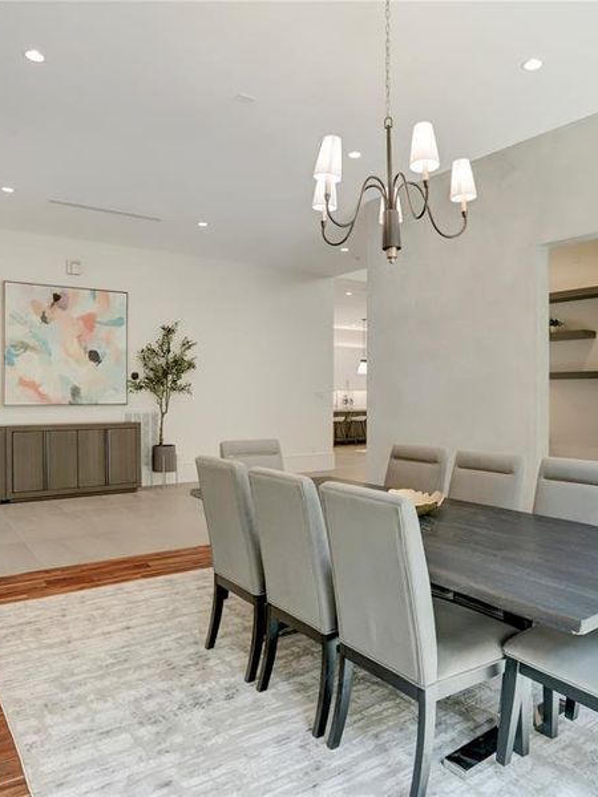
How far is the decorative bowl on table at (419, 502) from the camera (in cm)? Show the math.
Endpoints: (388, 492), (444, 497)
True size ≈ 25.3 cm
Size in the image = √((444 - 388)² + (497 - 492)²) = 56 px
Focal length ≈ 600 px
Depth = focal length × true size / size in the image = 600 × 25.3 / 56 = 271.1 cm
